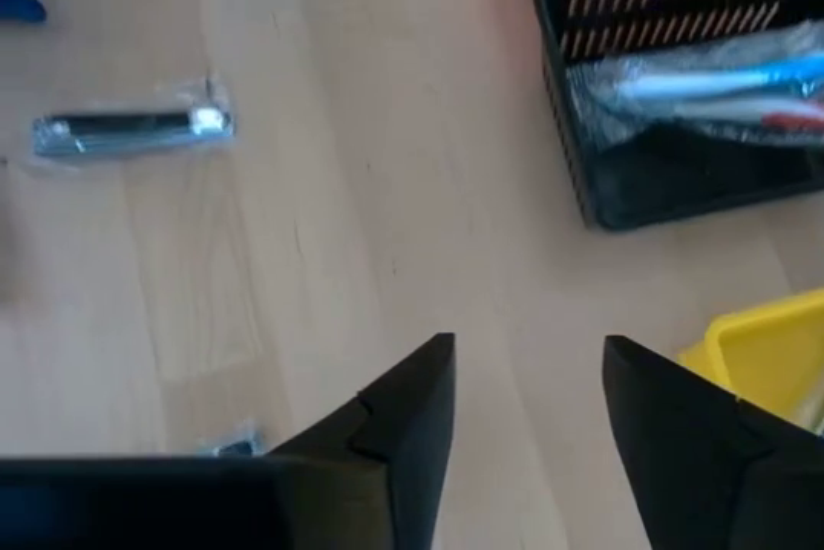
[request] For alignment with the yellow basket seen at column 768, row 353, is a rightward move of the end effector required?
[reply] Yes.
[request] Find the left/right offset of the black basket seen at column 679, row 173 relative to the tips of the gripper. Use a full sentence.
[reply] The TCP must translate sideways to align with the black basket seen at column 679, row 173, by 83 mm right.
[request] If the end effector travels 58 mm straight along where it's pointed, does it stop short of the yellow basket seen at column 768, row 353?
[reply] Yes.
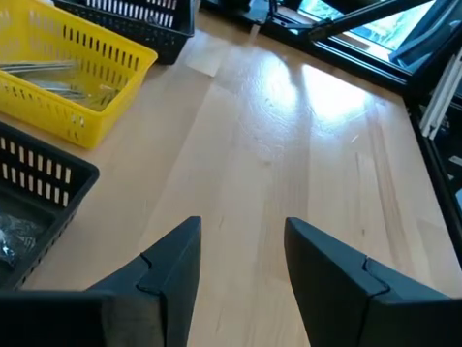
[request] For alignment with the yellow basket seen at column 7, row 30, is a rightward move of the end effector required?
[reply] No.
[request] If the end effector travels 160 mm straight along where it's pointed, does it stop short of the yellow basket?
[reply] Yes.
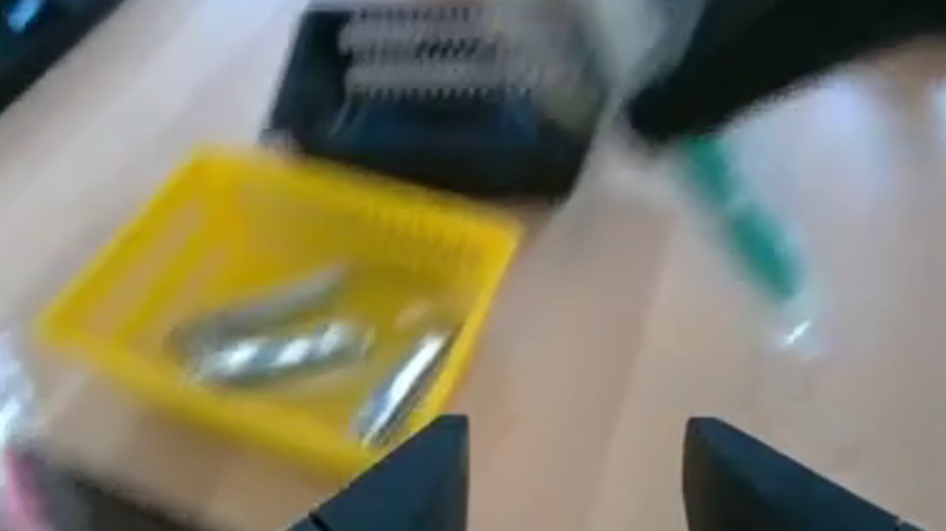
[request] For alignment with the yellow basket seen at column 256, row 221, is a rightward move of the end effector required?
[reply] No.
[request] If the end effector travels 100 mm straight along where it's pointed, does it stop short of the yellow basket?
[reply] Yes.
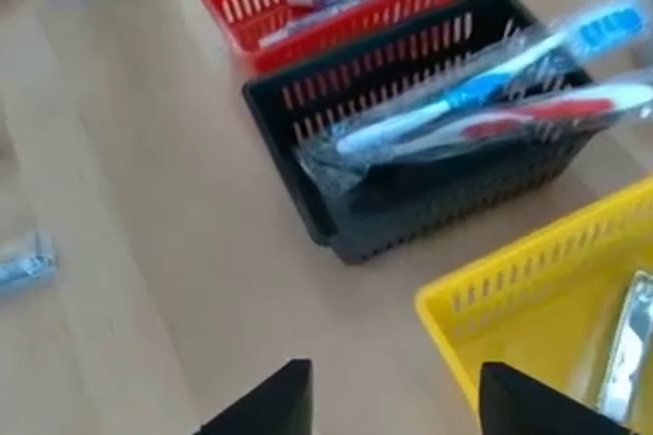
[request] For alignment with the red basket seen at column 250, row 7, is a rightward move of the end effector required?
[reply] No.
[request] If the end effector travels 800 mm straight along where it's pointed, does it stop short of the red basket?
[reply] No.
